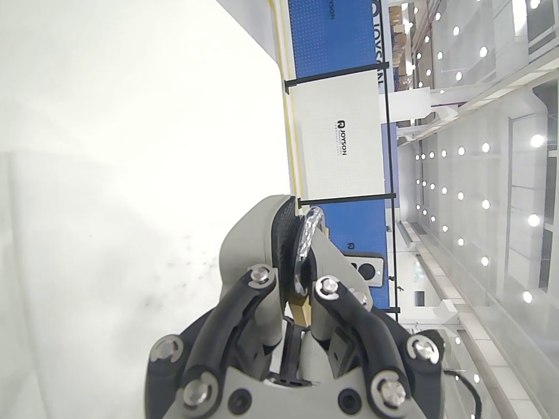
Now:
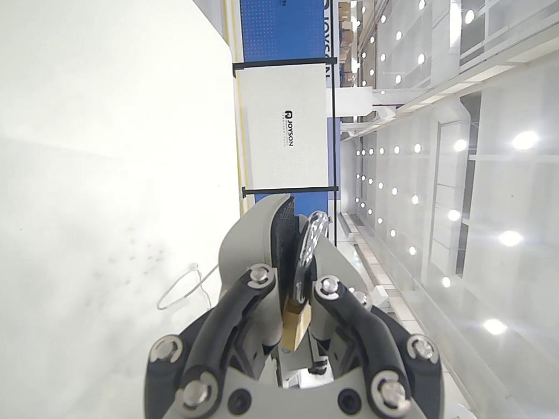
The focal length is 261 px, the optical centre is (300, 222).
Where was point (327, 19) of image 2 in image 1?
[377, 25]
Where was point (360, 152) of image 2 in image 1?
[420, 157]
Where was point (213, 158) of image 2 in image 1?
[264, 170]
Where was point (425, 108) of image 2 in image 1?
[492, 104]
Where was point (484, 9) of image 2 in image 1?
out of view
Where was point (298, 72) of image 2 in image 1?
[349, 81]
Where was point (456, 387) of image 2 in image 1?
[540, 418]
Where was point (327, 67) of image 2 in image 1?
[379, 72]
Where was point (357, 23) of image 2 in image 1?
[410, 25]
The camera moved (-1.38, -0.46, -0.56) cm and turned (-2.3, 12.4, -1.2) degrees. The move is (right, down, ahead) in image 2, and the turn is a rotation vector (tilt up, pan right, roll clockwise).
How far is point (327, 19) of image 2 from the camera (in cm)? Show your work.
Same point in image 1: (377, 25)
Lens distortion: too large to triangulate
Depth ≈ 269.5 cm
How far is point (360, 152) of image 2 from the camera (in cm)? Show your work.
Same point in image 1: (420, 157)
Lens distortion: small
With the camera's turn undone = (420, 157) rotated by (2.3, -12.4, 1.2) degrees = (359, 153)
Parallax in x = 359 - 360 = -1 px, too small to triangulate
Depth ≈ 705.1 cm
